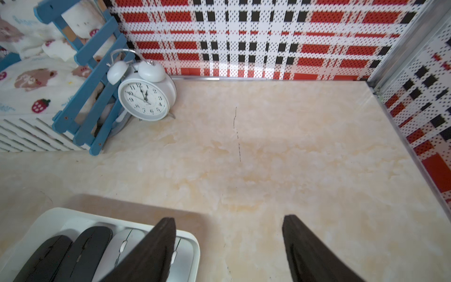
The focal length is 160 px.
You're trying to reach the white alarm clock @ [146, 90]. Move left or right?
left
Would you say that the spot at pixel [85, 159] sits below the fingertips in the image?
no
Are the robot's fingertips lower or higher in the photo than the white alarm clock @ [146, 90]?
lower
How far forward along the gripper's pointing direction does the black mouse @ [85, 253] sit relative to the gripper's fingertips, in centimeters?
7.5
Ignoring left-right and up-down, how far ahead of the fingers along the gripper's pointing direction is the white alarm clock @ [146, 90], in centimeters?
27.6
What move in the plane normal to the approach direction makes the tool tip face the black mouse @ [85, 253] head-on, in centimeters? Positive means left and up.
[21.1, -15.9]
